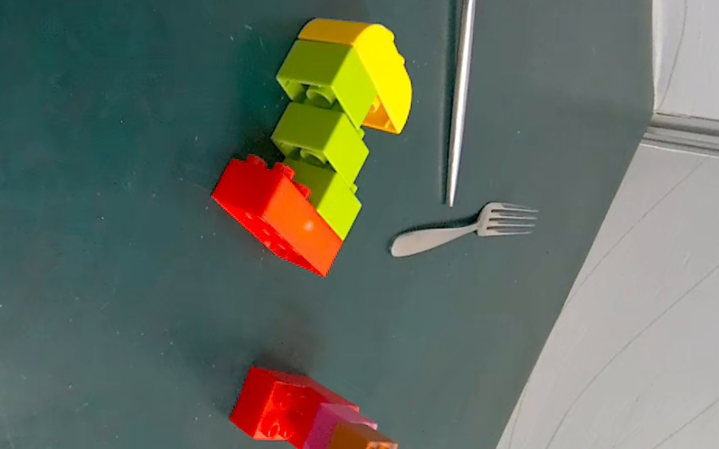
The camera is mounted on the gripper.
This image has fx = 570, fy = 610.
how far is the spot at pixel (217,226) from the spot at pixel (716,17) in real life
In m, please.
0.691 metres
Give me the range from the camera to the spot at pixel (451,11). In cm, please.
38.0 centimetres
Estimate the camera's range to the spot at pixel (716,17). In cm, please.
76.1 centimetres
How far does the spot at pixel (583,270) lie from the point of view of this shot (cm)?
89.9 centimetres
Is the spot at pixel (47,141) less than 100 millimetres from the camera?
no
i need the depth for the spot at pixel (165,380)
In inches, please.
9.9 inches
